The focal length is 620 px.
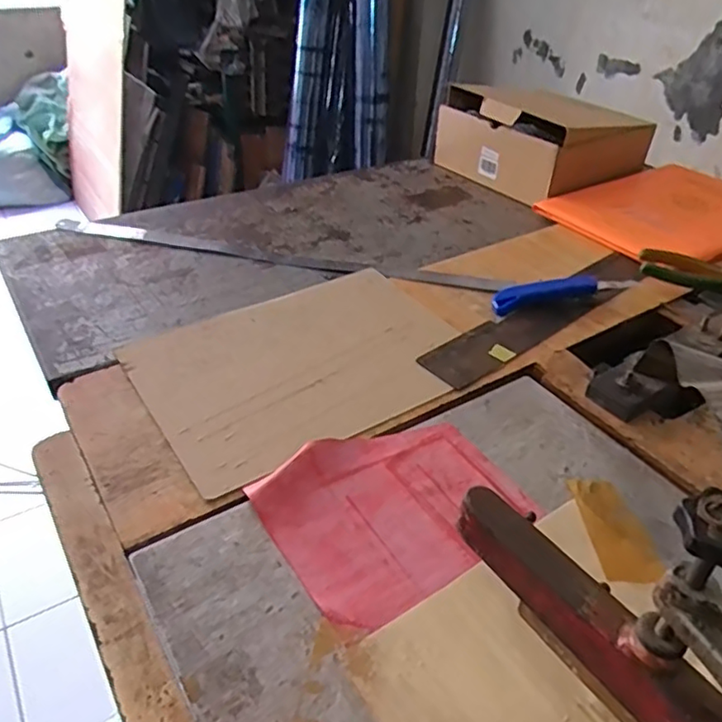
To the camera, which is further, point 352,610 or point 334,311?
point 334,311

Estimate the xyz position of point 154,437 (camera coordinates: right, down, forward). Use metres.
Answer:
(-0.180, 0.067, 0.537)

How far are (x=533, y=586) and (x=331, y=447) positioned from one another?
0.222 m

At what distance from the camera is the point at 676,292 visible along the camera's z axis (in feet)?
2.545

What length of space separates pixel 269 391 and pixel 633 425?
0.342 metres

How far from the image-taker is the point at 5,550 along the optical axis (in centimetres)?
142.8

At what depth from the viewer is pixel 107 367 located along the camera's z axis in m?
0.618

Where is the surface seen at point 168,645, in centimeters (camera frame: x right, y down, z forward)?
(-12.3, 18.1, 39.2)

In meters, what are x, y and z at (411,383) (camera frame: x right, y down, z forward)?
(0.050, 0.022, 0.606)

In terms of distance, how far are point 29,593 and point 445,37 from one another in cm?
207.2

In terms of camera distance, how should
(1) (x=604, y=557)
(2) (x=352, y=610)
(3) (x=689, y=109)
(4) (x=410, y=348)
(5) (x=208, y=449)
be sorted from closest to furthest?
(2) (x=352, y=610)
(1) (x=604, y=557)
(5) (x=208, y=449)
(4) (x=410, y=348)
(3) (x=689, y=109)

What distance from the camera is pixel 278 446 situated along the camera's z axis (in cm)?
53.4

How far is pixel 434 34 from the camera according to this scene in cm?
219.4

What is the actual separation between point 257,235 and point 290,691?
626 millimetres

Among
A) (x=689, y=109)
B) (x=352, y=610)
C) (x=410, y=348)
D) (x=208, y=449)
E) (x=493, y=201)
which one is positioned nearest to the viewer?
(x=352, y=610)

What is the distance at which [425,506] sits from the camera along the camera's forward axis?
1.603ft

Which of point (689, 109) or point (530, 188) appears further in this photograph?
point (689, 109)

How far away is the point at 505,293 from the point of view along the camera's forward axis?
0.716m

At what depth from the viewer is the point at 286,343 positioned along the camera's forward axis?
0.643 m

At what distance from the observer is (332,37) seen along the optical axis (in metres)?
2.049

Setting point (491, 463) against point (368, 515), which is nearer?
point (368, 515)

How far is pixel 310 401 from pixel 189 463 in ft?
0.416

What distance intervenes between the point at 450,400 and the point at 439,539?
161 millimetres
